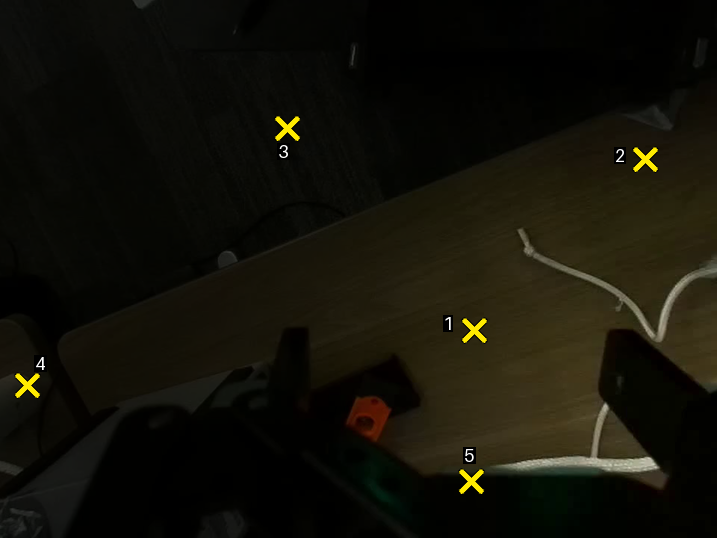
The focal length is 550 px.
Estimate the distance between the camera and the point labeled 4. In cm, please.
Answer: 77.8
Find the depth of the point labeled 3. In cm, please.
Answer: 145.5
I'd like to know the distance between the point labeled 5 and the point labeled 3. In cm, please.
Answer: 143.6
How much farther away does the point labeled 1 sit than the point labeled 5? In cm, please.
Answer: 49.4
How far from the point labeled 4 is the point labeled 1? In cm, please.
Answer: 63.5
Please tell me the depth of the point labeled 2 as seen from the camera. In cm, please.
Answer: 50.7
